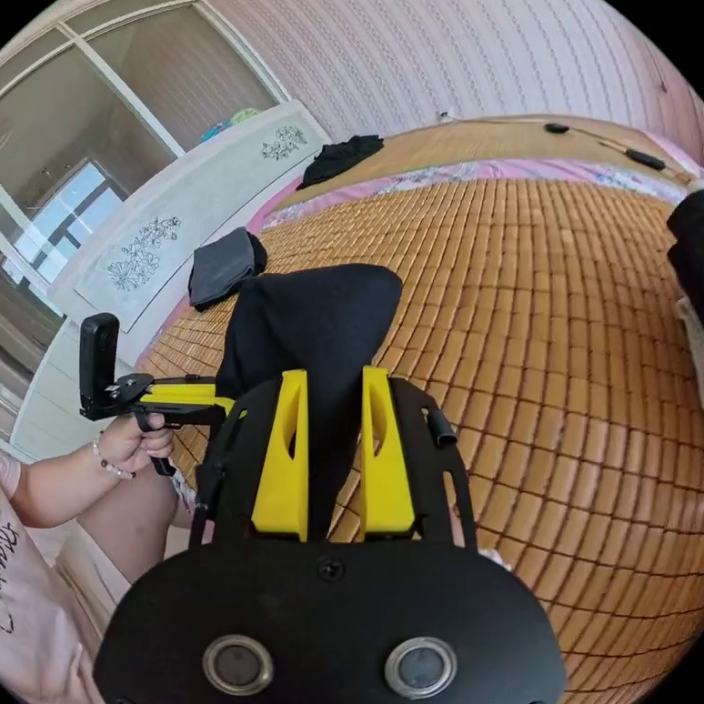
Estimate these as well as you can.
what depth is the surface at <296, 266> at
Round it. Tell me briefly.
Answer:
Looking through the camera, the surface at <296, 266> is about 63 cm away.
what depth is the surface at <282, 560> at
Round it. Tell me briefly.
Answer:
Looking through the camera, the surface at <282, 560> is about 4 cm away.
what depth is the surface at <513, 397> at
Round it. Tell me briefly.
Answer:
Looking through the camera, the surface at <513, 397> is about 23 cm away.
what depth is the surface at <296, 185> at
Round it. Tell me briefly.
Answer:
Looking through the camera, the surface at <296, 185> is about 136 cm away.
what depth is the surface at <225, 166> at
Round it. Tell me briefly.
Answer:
Looking through the camera, the surface at <225, 166> is about 111 cm away.
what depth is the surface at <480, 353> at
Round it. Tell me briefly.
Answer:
Looking through the camera, the surface at <480, 353> is about 28 cm away.
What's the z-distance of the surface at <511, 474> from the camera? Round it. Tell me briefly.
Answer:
The depth of the surface at <511, 474> is 19 cm.
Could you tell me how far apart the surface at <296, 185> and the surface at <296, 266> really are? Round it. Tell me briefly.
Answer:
The 3D distance between the surface at <296, 185> and the surface at <296, 266> comes to 111 cm.
